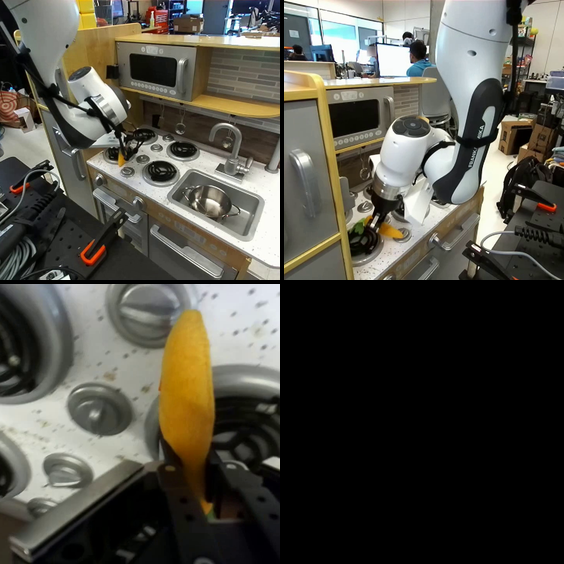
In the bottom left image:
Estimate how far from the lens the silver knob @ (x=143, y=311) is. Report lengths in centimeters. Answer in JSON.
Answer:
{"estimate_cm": 16.6}
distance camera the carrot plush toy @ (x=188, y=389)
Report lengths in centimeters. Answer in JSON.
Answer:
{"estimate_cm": 13.5}
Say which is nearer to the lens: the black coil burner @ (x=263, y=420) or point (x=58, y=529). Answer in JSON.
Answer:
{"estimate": "point (x=58, y=529)"}
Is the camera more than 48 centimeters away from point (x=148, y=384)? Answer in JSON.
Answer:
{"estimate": false}
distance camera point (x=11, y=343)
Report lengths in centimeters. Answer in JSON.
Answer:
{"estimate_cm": 18.7}
